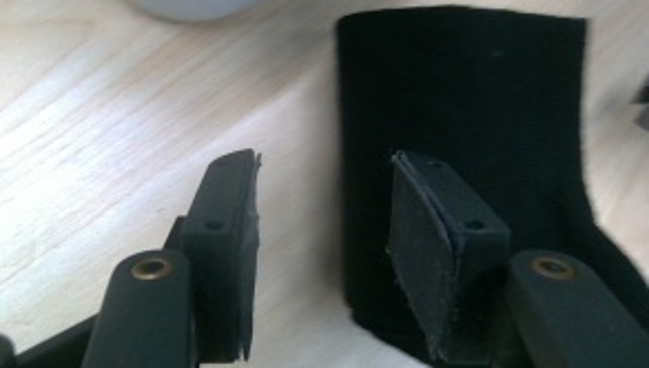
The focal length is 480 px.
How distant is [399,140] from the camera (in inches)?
4.37

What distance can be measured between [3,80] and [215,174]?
0.080 metres

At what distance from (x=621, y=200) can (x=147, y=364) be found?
0.658 ft

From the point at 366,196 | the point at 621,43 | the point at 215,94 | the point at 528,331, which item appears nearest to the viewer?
the point at 528,331

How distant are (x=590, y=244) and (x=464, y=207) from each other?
44mm

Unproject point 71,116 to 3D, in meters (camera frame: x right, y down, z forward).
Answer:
(-0.071, -0.019, 0.129)

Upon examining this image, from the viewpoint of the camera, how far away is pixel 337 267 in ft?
0.504

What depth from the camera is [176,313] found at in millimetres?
60

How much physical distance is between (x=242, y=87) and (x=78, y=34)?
0.165ft

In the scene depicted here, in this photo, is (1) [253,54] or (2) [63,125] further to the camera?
(1) [253,54]

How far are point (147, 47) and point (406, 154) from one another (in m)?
0.088

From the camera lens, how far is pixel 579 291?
6.8 cm

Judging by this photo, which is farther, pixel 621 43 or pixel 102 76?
pixel 621 43

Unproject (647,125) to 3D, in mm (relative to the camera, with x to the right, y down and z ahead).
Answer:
(112, -21, 177)

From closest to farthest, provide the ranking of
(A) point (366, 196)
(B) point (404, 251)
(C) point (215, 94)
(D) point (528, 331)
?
(D) point (528, 331) → (B) point (404, 251) → (A) point (366, 196) → (C) point (215, 94)

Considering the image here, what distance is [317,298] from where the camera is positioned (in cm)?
15.0

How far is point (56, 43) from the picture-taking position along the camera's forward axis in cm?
12.9

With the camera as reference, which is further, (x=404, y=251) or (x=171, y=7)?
(x=171, y=7)

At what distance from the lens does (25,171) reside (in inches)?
4.85

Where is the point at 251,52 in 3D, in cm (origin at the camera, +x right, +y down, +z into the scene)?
(-2.4, -4.2, 15.1)

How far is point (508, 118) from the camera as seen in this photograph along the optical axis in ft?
0.345

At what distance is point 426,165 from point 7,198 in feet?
0.353

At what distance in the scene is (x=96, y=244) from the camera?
12.8 cm
